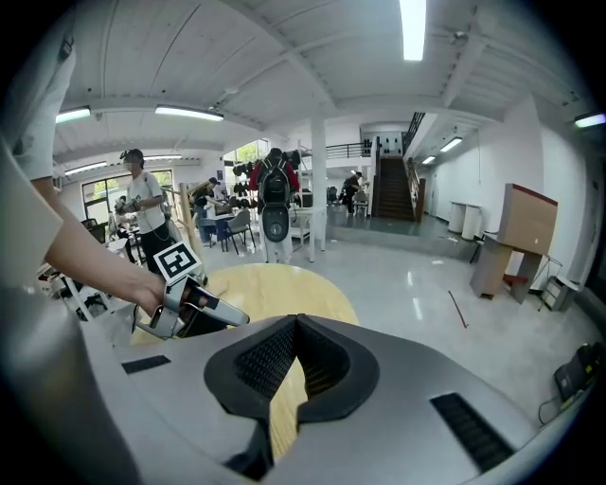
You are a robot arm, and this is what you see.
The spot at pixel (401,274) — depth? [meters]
It's roughly 1.700 meters from the lens.
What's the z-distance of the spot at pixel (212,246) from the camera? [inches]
Roughly 114.8 inches.
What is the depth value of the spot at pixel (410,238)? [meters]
It's 2.322 meters away.
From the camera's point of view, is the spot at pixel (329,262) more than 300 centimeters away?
no
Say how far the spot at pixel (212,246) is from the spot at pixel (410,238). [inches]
Looks like 161.0 inches.
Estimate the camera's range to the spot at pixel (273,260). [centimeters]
Close to 210.9 centimeters.
